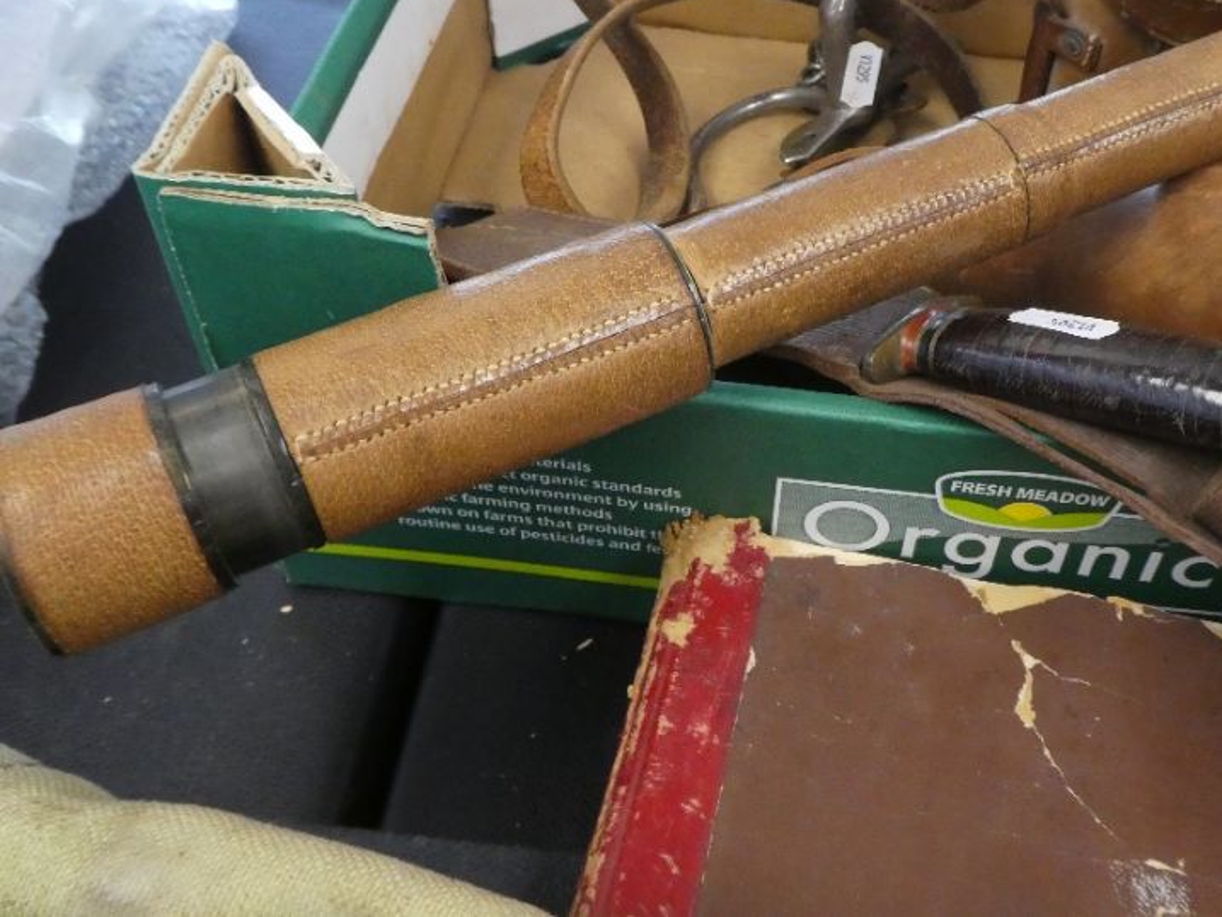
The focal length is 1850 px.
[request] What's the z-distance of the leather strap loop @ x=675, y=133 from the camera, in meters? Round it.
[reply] 0.58 m
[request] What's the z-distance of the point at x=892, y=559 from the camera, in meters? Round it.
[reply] 0.45 m
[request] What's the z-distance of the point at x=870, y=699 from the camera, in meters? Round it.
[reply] 0.42 m
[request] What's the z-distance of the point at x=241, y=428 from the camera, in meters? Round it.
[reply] 0.36 m
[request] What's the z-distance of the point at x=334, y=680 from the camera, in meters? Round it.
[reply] 0.49 m
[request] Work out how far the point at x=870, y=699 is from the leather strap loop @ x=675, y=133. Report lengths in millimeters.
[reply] 220 mm
